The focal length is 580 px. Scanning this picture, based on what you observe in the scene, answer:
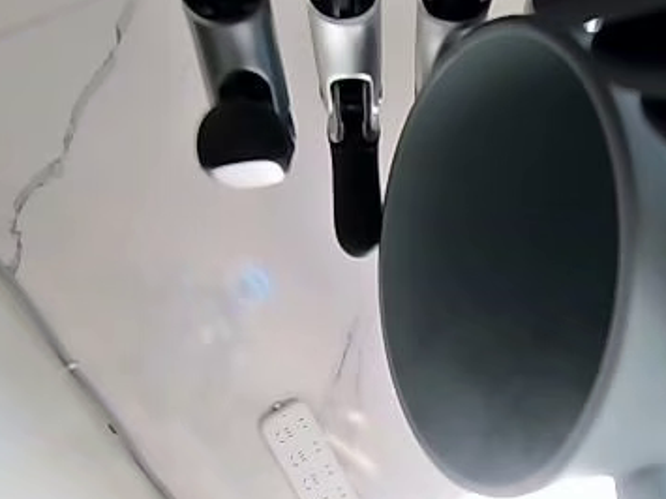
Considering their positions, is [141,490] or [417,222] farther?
[141,490]

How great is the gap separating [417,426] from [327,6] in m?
0.09

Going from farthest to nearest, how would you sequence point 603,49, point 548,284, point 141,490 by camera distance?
point 141,490, point 548,284, point 603,49

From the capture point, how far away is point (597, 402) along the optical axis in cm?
7.4

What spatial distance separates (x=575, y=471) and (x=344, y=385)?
700mm

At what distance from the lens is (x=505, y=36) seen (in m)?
0.10

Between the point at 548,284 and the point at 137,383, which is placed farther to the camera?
the point at 137,383

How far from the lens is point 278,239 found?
30.48 inches

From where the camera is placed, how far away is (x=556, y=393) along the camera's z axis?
11.2cm

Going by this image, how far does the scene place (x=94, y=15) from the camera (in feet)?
2.51

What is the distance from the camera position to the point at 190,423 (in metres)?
0.71

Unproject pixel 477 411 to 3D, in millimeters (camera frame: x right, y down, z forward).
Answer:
(29, 33, 115)

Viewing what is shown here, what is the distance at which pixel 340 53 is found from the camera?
13.5cm

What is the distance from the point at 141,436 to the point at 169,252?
215 mm

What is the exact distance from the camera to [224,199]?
0.77 metres

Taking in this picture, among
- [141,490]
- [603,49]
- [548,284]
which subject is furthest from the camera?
[141,490]

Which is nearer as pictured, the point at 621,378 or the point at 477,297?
the point at 621,378

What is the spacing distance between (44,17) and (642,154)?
0.80 m

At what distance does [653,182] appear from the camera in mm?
70

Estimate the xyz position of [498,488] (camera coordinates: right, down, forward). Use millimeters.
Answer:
(27, 40, 92)

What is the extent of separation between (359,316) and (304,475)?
0.706 feet

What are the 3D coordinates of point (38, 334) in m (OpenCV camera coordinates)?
(-0.289, 0.089, 0.639)

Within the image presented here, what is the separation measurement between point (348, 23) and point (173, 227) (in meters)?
0.65
